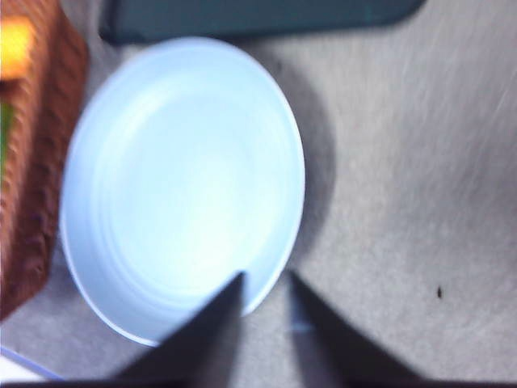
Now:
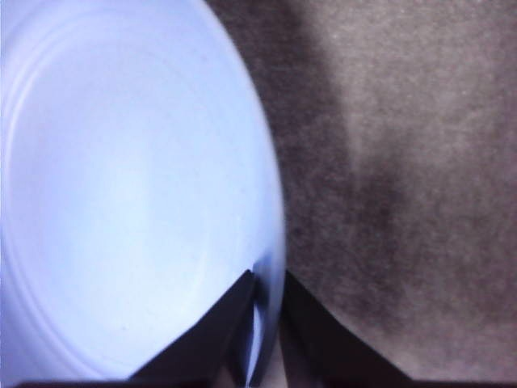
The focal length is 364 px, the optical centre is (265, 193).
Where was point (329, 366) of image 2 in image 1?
on the gripper
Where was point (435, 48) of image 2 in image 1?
[364, 83]
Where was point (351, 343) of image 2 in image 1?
on the gripper
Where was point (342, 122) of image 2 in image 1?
[323, 121]
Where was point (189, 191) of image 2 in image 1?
[239, 166]
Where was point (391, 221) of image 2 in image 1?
[350, 166]
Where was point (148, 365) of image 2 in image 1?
on the gripper
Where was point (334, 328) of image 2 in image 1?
on the gripper
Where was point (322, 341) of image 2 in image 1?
on the gripper
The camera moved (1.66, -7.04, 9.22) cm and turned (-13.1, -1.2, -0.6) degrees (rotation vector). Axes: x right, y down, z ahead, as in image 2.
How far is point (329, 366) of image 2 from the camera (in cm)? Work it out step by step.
In image 1: it moves with the camera, so can't triangulate
Depth: about 6.9 cm
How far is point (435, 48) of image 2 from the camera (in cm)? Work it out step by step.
In image 1: (364, 83)
Lens distortion: small
Corrected for the turn = (364, 83) rotated by (13.1, 1.2, 0.6) degrees = (385, -16)
Shift in y = -16 - 48 = -64 px
Pixels from centre = -16 - 193 = -209 px
Depth = (focal length * move down - pixels from centre * move ahead) / shift = (364 * (-7.04) - (-209) * 9.22) / (-64) = (-2562.56 - (-1926.98)) / (-64) = -635.58 / (-64) = 9.9 cm
